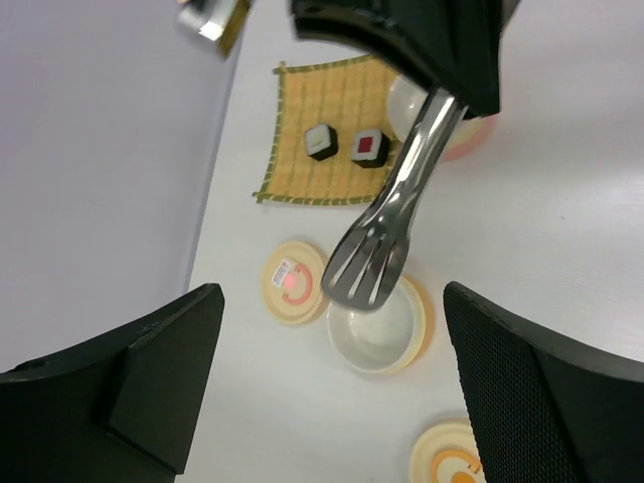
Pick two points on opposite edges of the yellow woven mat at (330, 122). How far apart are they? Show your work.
Actual size ≈ 21.4 cm
Edges: (325, 205), (335, 61)
Size in pixels = √((335 − 325)² + (205 − 61)²) = 144 px
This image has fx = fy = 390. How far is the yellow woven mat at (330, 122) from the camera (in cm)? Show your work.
Distance = focal length × actual size ÷ size in pixels = 390 × 21.4 ÷ 144 = 58.0 cm
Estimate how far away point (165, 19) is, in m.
0.614
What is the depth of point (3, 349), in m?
0.503
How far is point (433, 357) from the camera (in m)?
0.435
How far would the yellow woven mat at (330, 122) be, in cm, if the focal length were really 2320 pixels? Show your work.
Distance = focal length × actual size ÷ size in pixels = 2320 × 21.4 ÷ 144 = 344.8 cm
